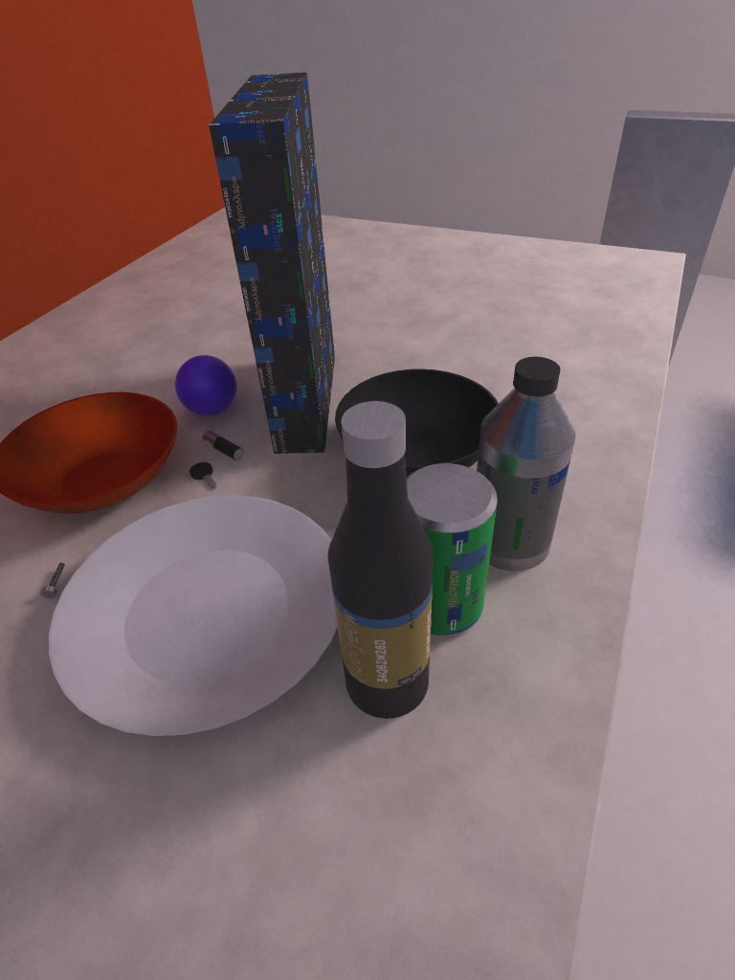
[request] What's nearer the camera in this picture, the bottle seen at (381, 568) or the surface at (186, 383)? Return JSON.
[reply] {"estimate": "bottle seen at (381, 568)"}
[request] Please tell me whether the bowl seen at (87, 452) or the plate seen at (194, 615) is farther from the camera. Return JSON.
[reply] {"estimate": "bowl"}
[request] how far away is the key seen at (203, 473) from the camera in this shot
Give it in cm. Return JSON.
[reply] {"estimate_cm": 61.4}
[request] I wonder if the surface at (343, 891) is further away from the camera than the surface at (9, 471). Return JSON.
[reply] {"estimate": false}
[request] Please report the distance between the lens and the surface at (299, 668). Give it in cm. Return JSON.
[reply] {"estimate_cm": 42.6}
